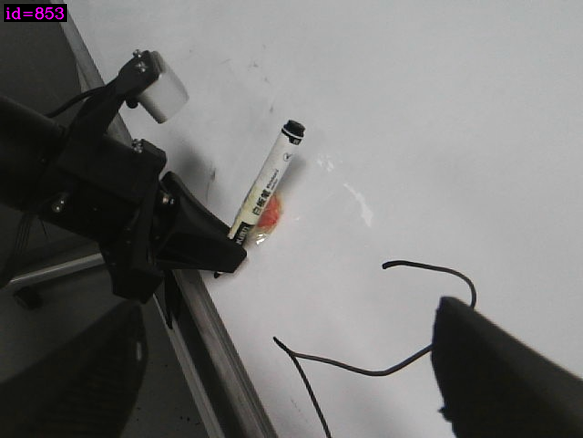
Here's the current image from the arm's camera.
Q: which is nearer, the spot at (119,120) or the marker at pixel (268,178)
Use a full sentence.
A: From the camera's viewpoint, the closer of the spot at (119,120) and the marker at pixel (268,178) is the marker at pixel (268,178).
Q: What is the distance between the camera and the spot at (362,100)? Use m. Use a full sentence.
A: Seen from the camera, the spot at (362,100) lies at a depth of 0.318 meters.
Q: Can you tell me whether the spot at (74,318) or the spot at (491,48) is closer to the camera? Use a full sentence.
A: Looking at the spot at (74,318) and the spot at (491,48), what sits nearer the lens is the spot at (491,48).
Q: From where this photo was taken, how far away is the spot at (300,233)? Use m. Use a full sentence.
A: The estimated depth of the spot at (300,233) from the camera is 0.317 meters.
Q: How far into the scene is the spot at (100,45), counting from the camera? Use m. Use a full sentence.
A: The distance from the camera to the spot at (100,45) comes out to 0.539 meters.
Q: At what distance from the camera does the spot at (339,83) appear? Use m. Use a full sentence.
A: Relative to the camera, the spot at (339,83) sits at a depth of 0.334 meters.
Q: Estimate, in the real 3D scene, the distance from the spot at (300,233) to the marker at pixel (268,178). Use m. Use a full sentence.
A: From the spot at (300,233) to the marker at pixel (268,178) it is 0.045 meters.
